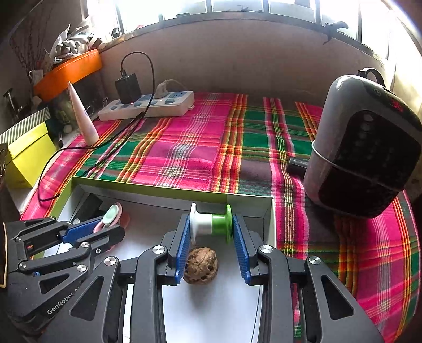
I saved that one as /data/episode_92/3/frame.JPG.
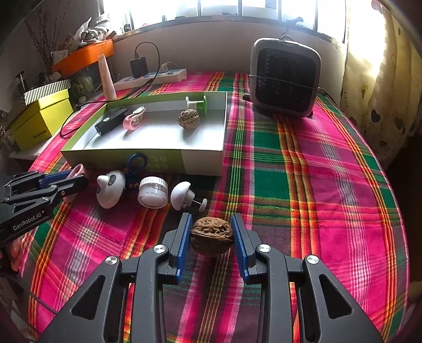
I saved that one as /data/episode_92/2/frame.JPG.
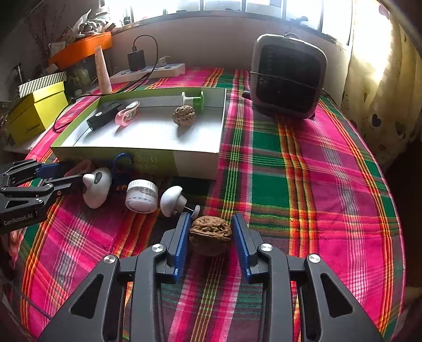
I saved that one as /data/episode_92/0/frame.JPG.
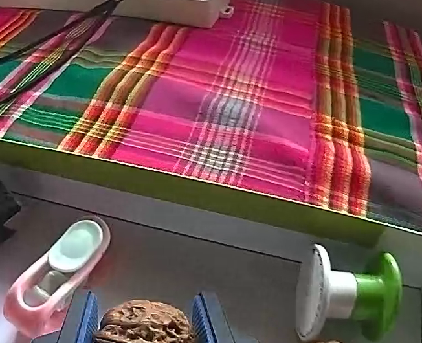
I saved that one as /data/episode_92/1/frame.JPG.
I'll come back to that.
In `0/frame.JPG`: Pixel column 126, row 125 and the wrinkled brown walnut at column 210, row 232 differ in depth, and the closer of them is the wrinkled brown walnut at column 210, row 232.
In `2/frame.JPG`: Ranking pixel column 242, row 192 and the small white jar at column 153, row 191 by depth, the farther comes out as pixel column 242, row 192.
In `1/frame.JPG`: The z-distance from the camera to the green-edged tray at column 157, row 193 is 14.8 cm.
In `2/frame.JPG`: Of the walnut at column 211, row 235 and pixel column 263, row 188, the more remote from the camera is pixel column 263, row 188.
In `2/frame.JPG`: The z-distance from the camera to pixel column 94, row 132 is 23.7 cm.
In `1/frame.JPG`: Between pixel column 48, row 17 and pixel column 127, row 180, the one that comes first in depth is pixel column 127, row 180.
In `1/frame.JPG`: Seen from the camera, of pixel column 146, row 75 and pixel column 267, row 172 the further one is pixel column 146, row 75.
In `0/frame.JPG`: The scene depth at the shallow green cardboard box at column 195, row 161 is 13.5 cm.
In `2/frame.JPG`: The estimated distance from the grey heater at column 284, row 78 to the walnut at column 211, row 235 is 24.1 cm.
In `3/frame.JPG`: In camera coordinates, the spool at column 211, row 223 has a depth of 11.7 cm.
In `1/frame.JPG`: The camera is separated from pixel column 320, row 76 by 26.7 cm.
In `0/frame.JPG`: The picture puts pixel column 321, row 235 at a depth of 11.4 cm.
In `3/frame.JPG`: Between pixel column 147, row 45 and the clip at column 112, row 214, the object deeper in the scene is pixel column 147, row 45.
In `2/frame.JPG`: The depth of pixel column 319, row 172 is 16.4 cm.
